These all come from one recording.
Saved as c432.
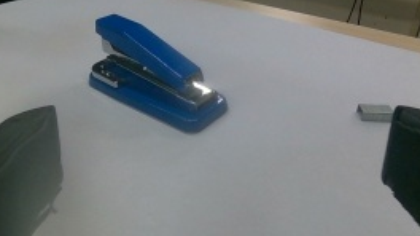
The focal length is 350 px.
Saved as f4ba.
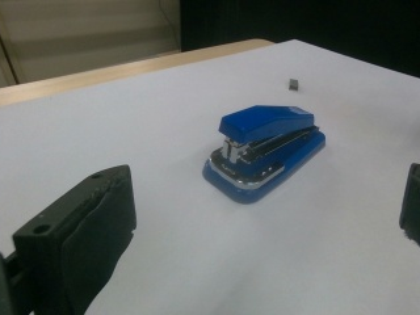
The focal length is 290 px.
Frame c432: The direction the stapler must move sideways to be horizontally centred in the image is right.
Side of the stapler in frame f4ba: right.
